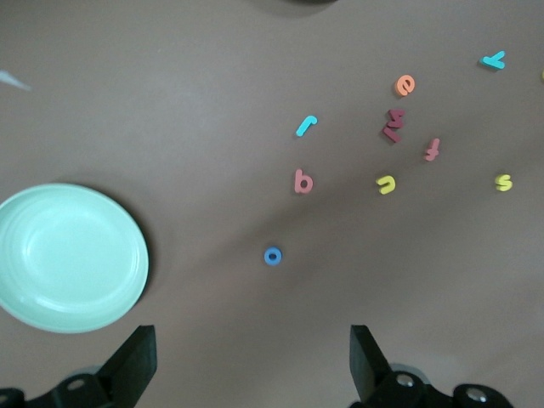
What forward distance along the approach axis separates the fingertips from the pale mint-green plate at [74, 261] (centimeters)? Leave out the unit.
26.5
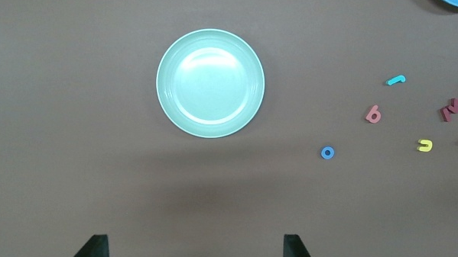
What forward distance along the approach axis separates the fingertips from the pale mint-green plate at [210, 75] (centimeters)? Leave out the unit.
40.0
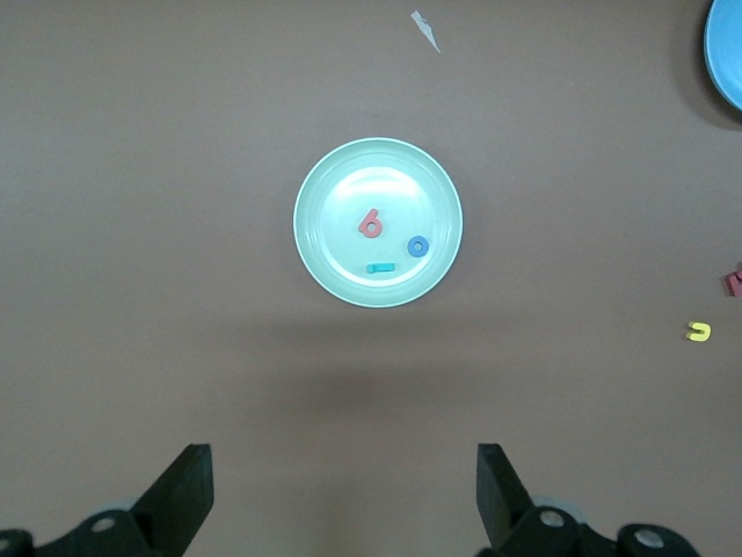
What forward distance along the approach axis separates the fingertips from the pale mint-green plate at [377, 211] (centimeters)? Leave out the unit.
38.9
